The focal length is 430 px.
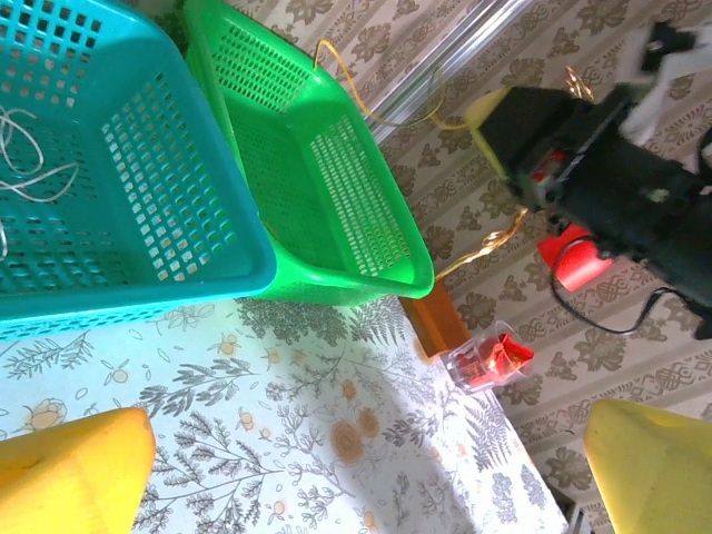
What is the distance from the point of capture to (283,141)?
2.012ft

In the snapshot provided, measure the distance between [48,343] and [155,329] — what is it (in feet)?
0.228

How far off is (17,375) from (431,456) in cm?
38.8

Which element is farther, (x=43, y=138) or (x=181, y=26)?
(x=181, y=26)

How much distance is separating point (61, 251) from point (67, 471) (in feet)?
0.939

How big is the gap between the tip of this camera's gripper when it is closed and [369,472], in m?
0.344

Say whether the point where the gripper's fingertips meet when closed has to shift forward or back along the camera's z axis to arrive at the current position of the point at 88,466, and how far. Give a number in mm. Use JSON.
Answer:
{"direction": "back", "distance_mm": 19}

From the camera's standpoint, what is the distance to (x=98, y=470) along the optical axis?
0.078 metres

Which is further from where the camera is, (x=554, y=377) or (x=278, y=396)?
(x=554, y=377)

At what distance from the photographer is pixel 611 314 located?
0.631m

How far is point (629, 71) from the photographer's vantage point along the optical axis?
0.251 metres

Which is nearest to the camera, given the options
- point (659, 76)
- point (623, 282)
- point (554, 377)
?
point (659, 76)

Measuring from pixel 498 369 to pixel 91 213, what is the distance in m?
0.484

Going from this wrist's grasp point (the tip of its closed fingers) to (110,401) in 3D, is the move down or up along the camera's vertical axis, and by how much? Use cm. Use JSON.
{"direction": "down", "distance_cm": 5.1}

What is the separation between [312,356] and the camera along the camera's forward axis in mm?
430

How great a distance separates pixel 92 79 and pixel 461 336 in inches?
21.52

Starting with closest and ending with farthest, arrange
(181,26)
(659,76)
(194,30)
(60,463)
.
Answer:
(60,463) → (659,76) → (194,30) → (181,26)

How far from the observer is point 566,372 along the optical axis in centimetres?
66.8

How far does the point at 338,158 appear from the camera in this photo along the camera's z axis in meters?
0.611

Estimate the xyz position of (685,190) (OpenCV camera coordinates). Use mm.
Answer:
(170, -40, 223)

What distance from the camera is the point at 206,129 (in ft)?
1.073

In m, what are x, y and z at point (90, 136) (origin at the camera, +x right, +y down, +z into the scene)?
(-0.232, -0.113, 0.370)

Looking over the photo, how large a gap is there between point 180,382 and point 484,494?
1.262 feet

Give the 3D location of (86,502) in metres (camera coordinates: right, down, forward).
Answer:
(-0.047, 0.041, 0.074)

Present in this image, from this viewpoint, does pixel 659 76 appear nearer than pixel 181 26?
Yes

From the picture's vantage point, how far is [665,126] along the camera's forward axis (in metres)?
0.591

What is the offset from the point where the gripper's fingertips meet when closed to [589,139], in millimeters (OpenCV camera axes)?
(120, -103, 136)
